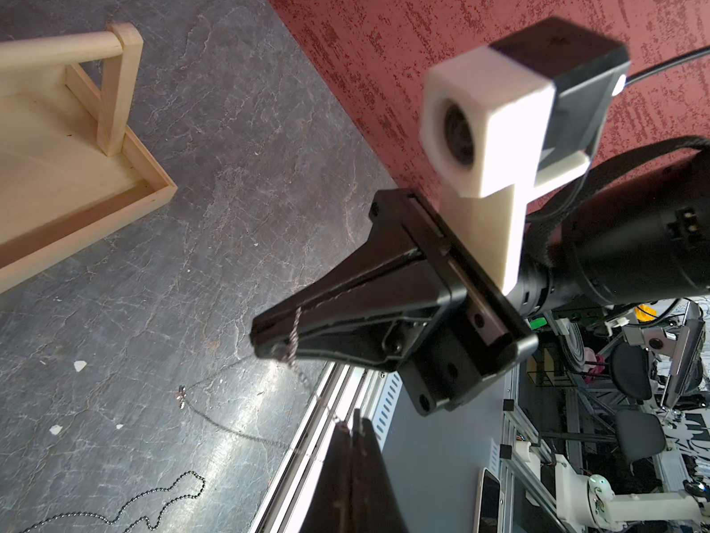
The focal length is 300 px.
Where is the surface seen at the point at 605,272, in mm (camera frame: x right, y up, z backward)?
(121, -3, -146)

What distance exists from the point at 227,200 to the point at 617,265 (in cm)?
41.0

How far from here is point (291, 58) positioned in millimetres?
572

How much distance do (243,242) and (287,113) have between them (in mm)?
253

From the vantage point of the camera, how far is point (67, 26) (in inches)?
12.94

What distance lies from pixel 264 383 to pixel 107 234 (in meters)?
0.233

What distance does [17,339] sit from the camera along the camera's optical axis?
24.9 cm

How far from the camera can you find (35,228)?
0.271m

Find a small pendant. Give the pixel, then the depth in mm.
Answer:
[181,394], 319 mm

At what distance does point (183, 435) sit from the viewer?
1.024 ft

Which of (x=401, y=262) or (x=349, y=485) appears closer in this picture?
(x=349, y=485)

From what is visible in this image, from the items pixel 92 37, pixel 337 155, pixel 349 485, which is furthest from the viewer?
pixel 337 155

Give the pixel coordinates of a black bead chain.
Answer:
[170, 499]

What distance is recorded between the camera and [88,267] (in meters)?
0.292

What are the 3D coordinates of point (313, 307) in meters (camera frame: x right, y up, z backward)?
(-0.018, -0.016, -0.127)

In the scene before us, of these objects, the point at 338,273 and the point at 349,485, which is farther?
the point at 338,273

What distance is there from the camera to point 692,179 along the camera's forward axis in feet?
0.406

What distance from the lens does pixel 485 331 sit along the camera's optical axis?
13.2 centimetres

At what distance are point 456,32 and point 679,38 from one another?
0.324 metres
